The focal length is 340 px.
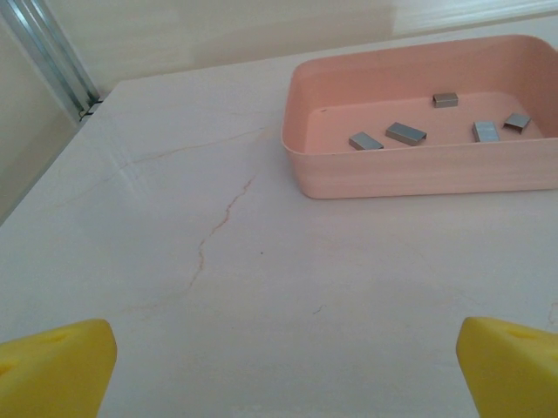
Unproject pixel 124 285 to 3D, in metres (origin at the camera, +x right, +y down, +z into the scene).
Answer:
(-0.096, 0.047, 0.211)

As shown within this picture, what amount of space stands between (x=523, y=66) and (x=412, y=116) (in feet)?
0.279

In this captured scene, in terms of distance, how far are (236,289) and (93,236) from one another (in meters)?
0.125

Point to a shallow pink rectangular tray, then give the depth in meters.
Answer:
(418,170), 0.196 meters

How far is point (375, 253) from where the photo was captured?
0.194m

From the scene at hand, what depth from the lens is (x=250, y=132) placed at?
0.305 metres

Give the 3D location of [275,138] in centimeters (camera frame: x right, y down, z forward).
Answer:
(-0.4, -6.0, 29.2)

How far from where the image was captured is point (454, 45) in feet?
0.852

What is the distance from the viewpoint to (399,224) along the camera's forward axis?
20.6 cm

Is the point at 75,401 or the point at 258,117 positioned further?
the point at 258,117

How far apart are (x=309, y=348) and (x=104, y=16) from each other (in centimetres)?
44.3

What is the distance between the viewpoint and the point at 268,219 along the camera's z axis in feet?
0.745

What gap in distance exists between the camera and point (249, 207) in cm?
23.8

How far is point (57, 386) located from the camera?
0.239 feet

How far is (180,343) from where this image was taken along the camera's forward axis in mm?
177

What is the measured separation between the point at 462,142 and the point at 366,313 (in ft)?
0.498

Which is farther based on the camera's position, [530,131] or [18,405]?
[530,131]

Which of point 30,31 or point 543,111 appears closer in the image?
point 543,111
